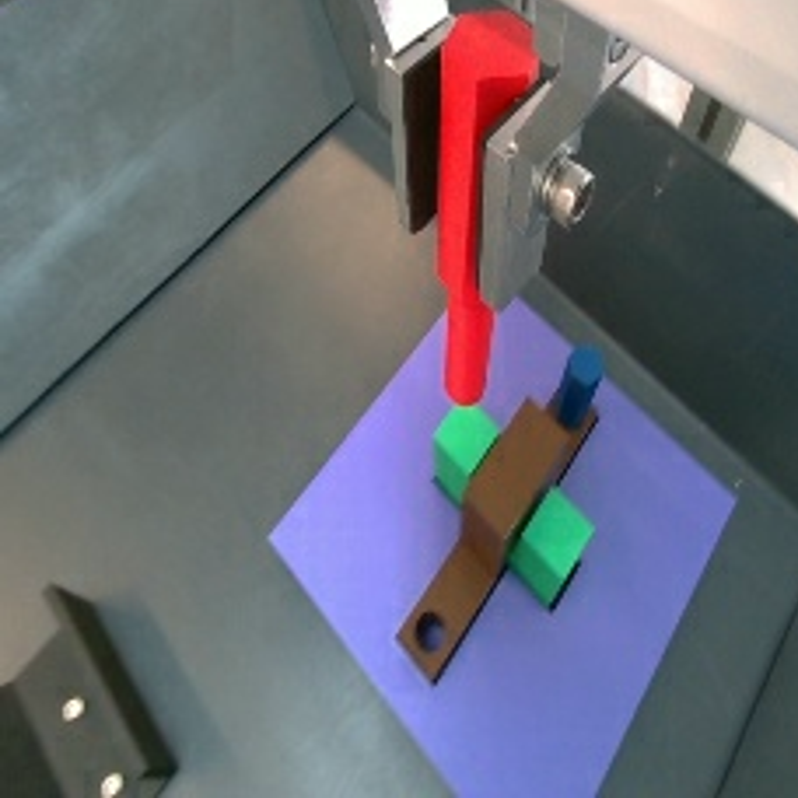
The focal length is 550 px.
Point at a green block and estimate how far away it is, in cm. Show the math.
Position in the image: (554, 537)
Edges: (528, 583), (573, 508)
Span in pixels = √((573 - 528)² + (583 - 508)²) = 87 px
Real span ≈ 5.1 cm
Depth = focal length × real span / span in pixels = 550 × 5.1 / 87 = 32.2 cm
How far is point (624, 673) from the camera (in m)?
0.34
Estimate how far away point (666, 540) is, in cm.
36.7
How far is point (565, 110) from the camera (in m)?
0.11
